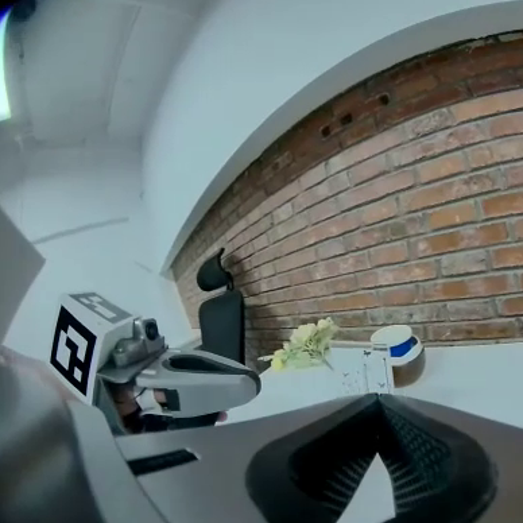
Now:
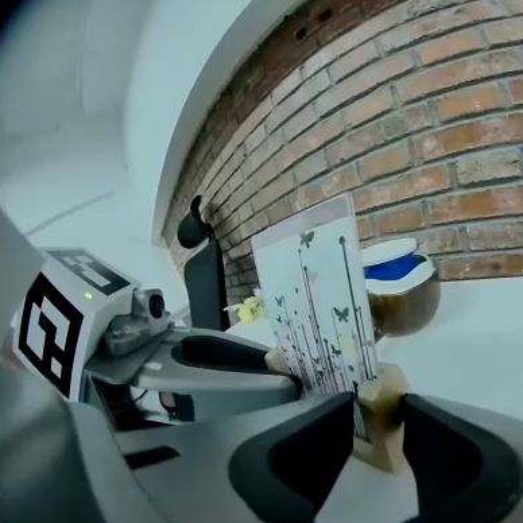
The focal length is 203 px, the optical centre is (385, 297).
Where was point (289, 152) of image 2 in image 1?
[312, 233]
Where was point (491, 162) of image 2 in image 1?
[465, 260]
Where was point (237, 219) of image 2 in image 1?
[258, 274]
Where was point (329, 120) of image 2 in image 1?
[348, 215]
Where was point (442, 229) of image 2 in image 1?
[430, 305]
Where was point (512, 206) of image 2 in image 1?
[480, 291]
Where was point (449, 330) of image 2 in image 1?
[430, 384]
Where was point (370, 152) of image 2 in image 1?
[378, 246]
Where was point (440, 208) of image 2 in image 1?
[428, 290]
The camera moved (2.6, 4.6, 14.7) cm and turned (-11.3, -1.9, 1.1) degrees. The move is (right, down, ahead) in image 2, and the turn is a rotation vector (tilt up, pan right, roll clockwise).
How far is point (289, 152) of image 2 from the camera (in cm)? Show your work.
Same point in image 1: (312, 233)
Lens distortion: too large to triangulate
Depth by eye ~ 42.6 cm
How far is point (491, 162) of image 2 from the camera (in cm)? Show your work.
Same point in image 1: (465, 260)
Lens distortion: too large to triangulate
Depth by eye ~ 27.9 cm
